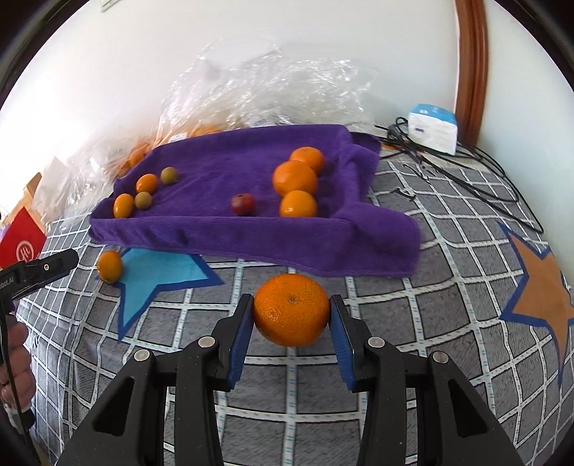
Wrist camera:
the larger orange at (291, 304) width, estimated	3.7 centimeters
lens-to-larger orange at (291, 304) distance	10.3 centimeters
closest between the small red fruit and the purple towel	the purple towel
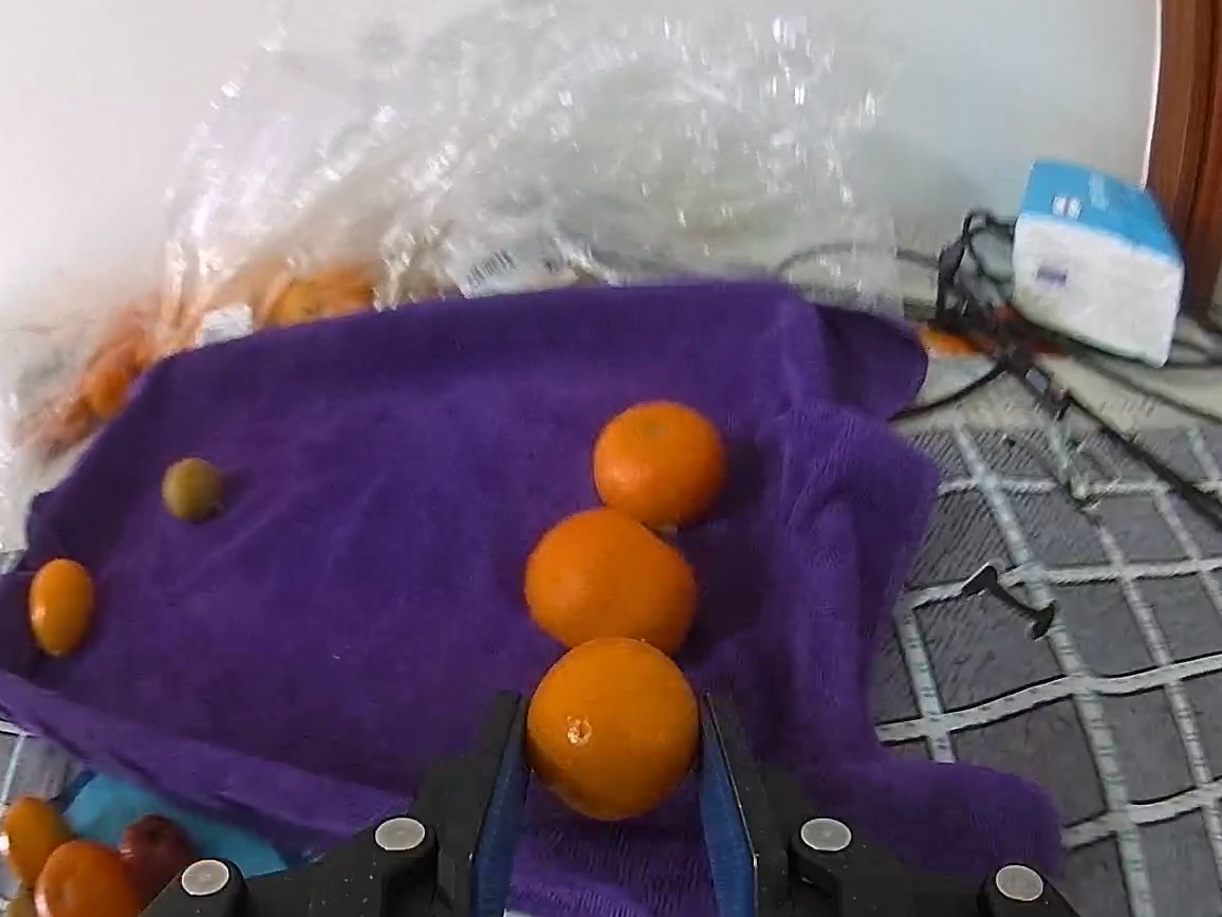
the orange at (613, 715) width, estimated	3.0 centimeters
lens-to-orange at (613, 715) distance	10.1 centimeters
